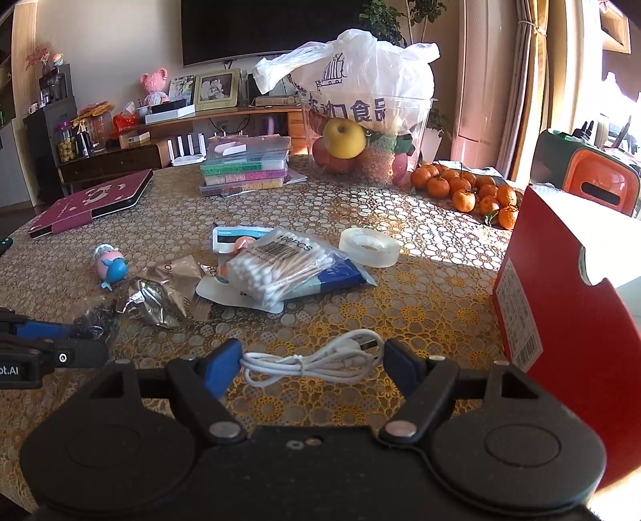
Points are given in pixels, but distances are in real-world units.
Based on this photo, what's the distance between the point at (444, 263) and the point at (451, 39)? A rough figure will do. Tell me briefly.
1606 mm or so.
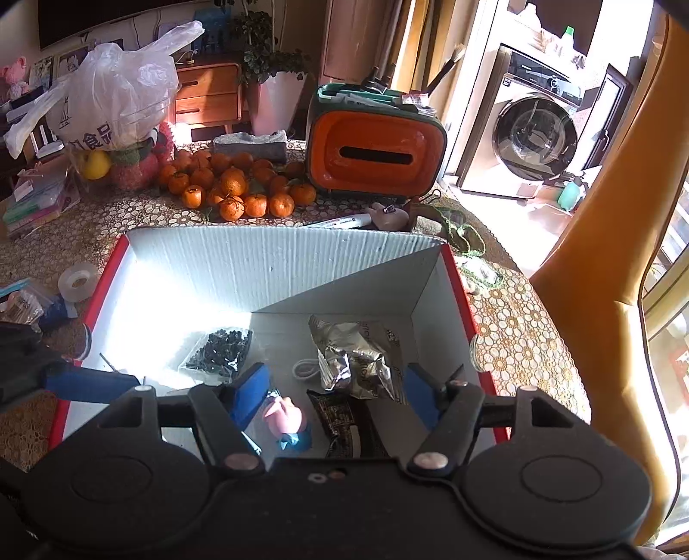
Based on this photo, what's the distance between the point at (369, 26) and the point at (74, 227)? A rough figure will do. Tell me briefly.
1322 mm or so.
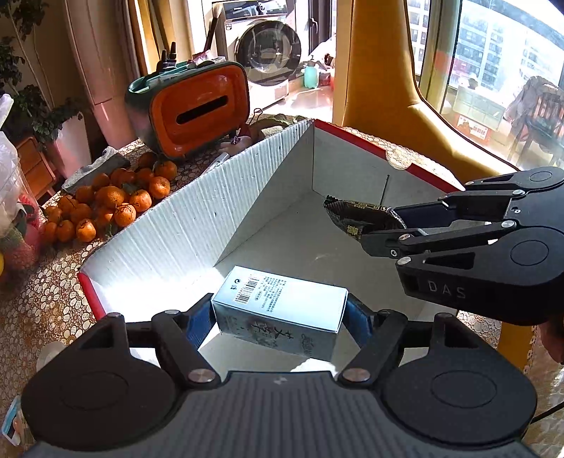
Based on this photo, what's the distance between the point at (194, 193) and the point at (277, 88)? A rough figure will do. Tell me briefly.
1799 mm or so.
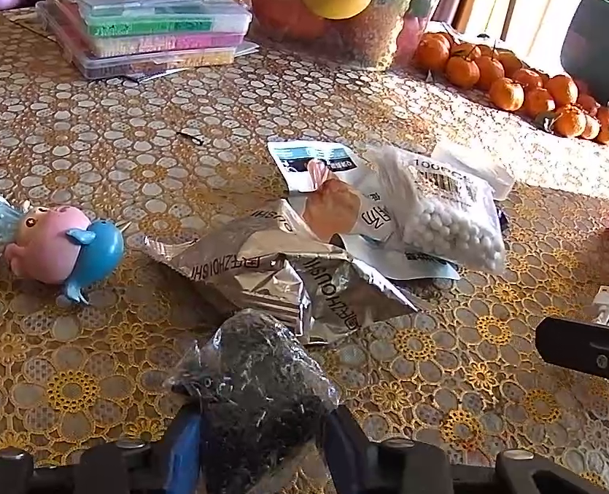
Based on this photo, what's the distance between the point at (553, 448) and the point at (97, 347)? A rough figure will do. Tell me briefly.
192 mm or so.
